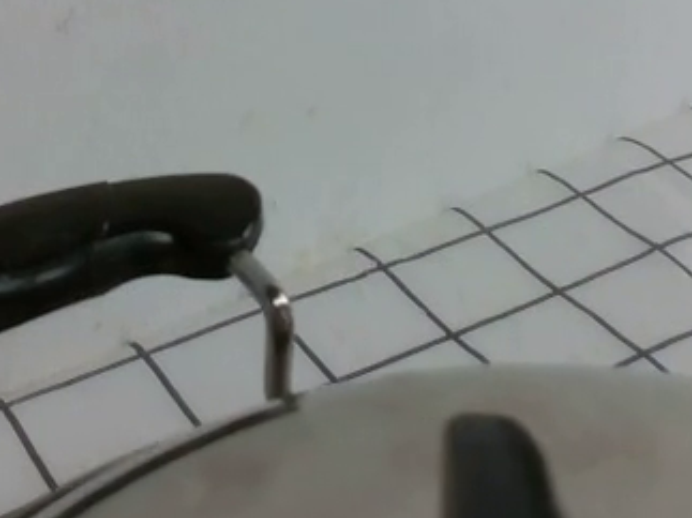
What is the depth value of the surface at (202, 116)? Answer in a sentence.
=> The camera sees the surface at (202, 116) at a depth of 41.1 centimetres.
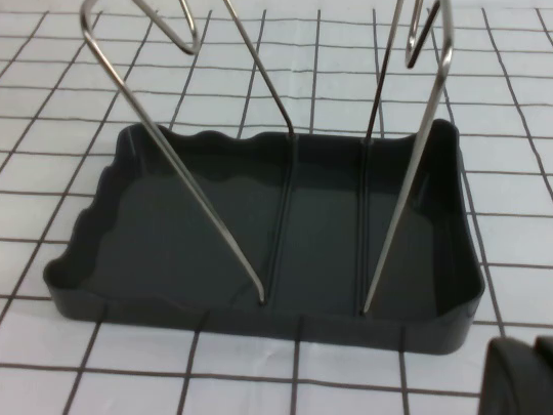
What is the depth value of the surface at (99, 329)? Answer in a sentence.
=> The camera sees the surface at (99, 329) at a depth of 31.3 centimetres.
